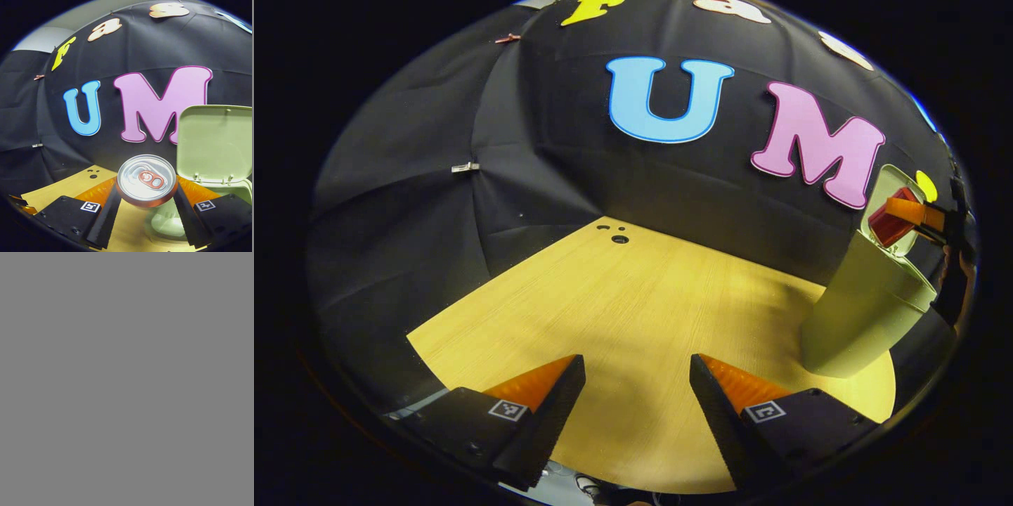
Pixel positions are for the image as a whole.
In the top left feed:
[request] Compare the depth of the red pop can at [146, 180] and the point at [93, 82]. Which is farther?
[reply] the point at [93, 82]
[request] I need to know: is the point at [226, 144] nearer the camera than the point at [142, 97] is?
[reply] yes
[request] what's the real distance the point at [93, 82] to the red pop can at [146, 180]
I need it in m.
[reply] 0.496 m
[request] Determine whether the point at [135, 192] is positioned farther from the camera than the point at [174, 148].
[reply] no
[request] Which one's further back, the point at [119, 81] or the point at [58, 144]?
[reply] the point at [58, 144]
